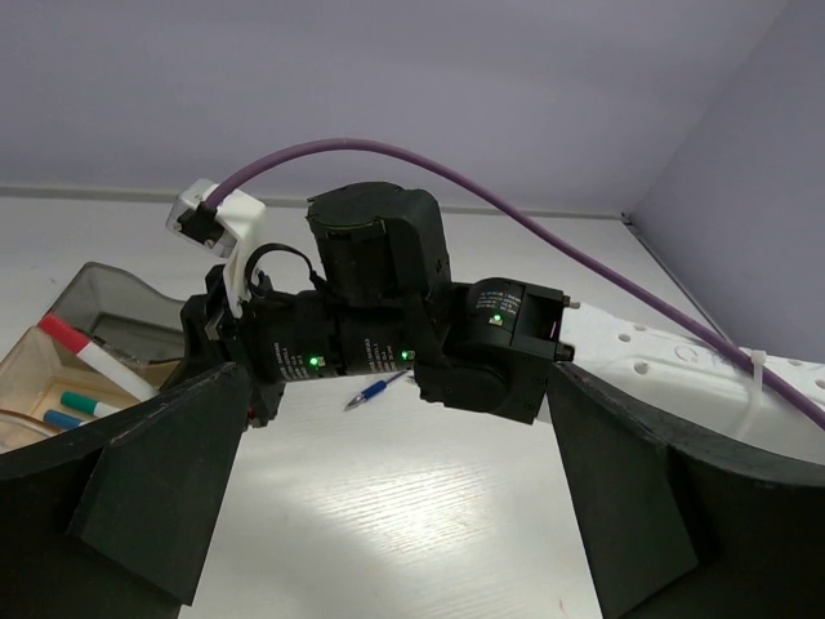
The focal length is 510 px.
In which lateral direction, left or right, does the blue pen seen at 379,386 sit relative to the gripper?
left
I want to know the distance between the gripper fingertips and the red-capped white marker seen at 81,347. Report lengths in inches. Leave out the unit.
10
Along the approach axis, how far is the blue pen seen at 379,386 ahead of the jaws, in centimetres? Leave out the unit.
20
